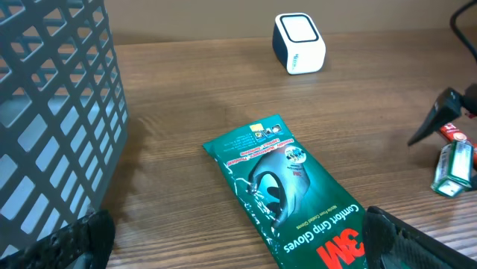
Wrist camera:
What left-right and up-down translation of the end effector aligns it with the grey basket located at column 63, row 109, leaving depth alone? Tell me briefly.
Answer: Just 0.141 m to the left and 0.006 m up.
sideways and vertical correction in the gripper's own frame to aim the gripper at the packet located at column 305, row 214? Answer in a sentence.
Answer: Move the gripper 0.080 m to the right and 0.139 m down.
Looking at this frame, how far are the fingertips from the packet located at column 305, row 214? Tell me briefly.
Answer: About 0.218 m straight-line.
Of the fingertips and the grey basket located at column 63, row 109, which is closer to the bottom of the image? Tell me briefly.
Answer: The fingertips are closer to the bottom edge than the grey basket located at column 63, row 109.
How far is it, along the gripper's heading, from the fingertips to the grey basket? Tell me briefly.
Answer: Roughly 0.112 m.
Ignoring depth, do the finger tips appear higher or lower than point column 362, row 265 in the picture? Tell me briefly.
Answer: In the picture, the finger tips appear higher than point column 362, row 265.
